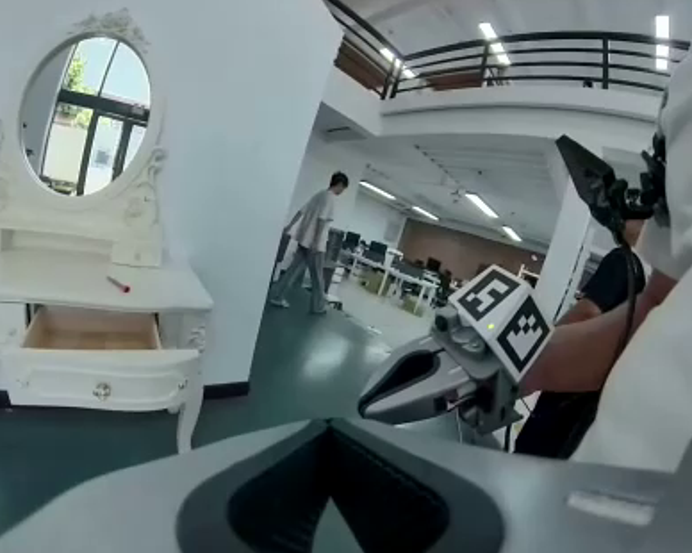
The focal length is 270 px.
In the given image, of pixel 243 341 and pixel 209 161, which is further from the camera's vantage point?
pixel 243 341

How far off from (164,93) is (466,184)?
486.1cm

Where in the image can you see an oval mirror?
(86,111)

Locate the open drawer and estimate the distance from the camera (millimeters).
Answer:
(90,332), 555 millimeters

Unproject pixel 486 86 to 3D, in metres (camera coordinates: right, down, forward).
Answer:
(1.622, -2.171, 2.594)

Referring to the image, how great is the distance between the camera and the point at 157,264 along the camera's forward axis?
848mm

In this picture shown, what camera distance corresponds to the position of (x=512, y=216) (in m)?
4.618

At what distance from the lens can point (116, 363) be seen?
0.400 metres

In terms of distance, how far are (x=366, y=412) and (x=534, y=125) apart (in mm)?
3362

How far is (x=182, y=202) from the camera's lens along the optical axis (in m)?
0.971

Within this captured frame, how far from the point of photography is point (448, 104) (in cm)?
294.5

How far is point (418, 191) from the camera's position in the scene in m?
4.913

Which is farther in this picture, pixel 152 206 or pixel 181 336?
pixel 152 206

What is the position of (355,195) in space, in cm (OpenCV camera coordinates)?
(19.7, -154.3, 502.5)

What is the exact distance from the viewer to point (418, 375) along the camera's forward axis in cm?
28.8

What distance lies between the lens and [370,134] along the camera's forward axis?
388.0 cm

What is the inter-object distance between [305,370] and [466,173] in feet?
13.591

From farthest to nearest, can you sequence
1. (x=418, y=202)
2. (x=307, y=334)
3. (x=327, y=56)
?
1. (x=418, y=202)
2. (x=307, y=334)
3. (x=327, y=56)

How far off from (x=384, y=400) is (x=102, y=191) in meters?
1.104
